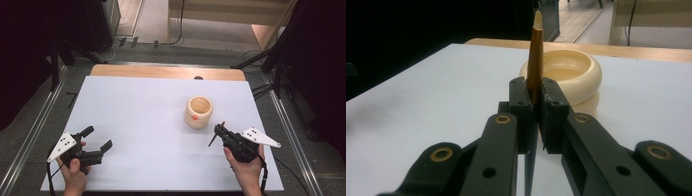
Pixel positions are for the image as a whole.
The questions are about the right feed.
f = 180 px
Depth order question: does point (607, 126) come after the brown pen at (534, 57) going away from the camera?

yes

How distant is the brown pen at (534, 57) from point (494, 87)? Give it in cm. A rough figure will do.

30 cm

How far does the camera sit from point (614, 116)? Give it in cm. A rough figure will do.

27 cm

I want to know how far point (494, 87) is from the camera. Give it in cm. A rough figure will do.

39 cm

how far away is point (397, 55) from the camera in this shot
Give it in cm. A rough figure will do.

75 cm

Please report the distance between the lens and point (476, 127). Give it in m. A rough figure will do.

0.30 m

